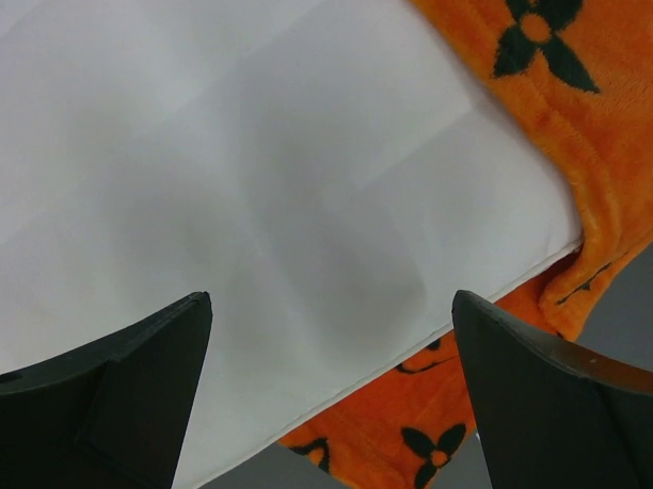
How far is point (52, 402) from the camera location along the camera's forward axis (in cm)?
6.4

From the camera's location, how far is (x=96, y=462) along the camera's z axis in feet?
0.25

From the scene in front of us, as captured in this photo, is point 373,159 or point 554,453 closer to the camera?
point 554,453

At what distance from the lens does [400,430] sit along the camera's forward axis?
0.24 meters

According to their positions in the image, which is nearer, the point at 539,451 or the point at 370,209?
the point at 539,451

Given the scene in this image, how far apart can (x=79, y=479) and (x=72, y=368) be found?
20 mm

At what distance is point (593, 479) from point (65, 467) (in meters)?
0.09

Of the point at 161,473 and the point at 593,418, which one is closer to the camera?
the point at 593,418

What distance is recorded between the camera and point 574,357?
0.294 ft

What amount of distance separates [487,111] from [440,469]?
0.21 m

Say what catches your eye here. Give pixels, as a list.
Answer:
- pillow (248, 152)

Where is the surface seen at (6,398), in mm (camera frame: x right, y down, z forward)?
(-44, 21, 55)

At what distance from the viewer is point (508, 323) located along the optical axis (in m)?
0.11

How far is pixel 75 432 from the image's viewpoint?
7.0cm

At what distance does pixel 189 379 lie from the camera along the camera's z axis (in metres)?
0.12

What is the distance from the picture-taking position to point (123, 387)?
85 mm

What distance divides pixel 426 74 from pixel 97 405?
16.7cm

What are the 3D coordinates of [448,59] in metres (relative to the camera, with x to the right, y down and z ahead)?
(0.052, -0.080, 0.176)
